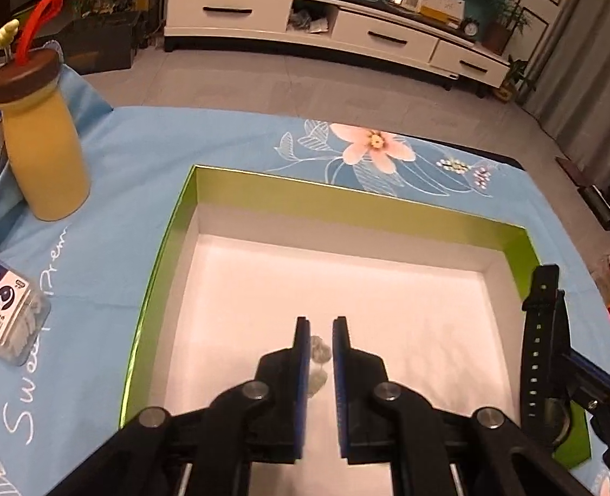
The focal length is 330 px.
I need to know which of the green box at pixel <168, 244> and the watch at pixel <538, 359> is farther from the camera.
the green box
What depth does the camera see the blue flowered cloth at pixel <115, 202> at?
approx. 262 mm
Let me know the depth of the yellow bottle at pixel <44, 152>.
approx. 193 mm
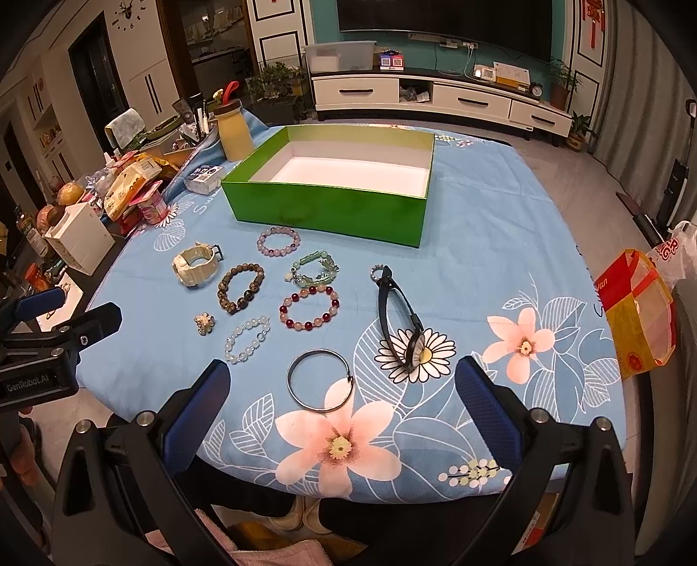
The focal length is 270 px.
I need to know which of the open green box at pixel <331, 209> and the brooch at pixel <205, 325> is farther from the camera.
the open green box
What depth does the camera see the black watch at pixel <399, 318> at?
approx. 265 mm
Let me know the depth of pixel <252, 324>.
approx. 270 mm
